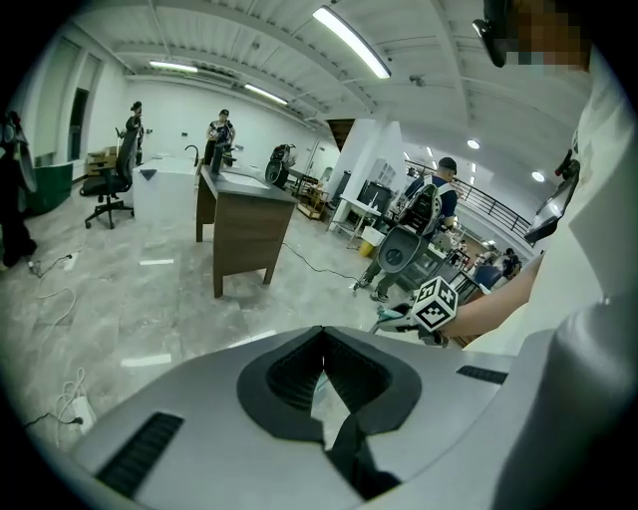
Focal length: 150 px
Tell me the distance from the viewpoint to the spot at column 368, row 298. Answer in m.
Roughly 1.616 m.
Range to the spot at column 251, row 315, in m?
Estimated at 0.923 m.
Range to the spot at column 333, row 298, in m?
Somewhere near 1.408 m.
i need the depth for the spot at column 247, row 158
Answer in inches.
Roughly 162.1 in.
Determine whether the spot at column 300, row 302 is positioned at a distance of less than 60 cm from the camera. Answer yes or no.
no
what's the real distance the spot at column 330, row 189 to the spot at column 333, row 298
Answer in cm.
That's roughly 301.9 cm.
